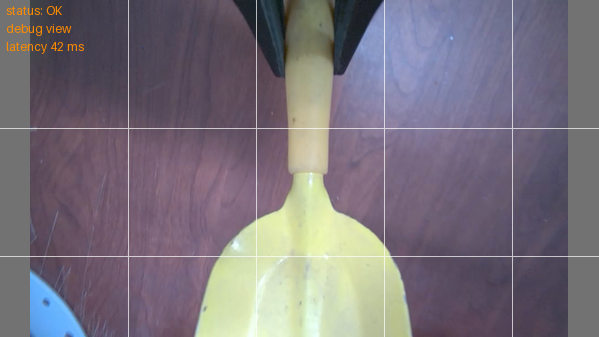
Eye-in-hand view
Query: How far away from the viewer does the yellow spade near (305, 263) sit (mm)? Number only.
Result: 88
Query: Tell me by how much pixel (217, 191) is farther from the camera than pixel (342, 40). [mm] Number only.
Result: 116
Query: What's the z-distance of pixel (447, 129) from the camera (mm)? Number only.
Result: 171
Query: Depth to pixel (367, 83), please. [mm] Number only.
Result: 163
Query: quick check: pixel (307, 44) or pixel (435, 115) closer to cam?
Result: pixel (307, 44)
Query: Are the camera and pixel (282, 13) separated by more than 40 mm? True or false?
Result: true
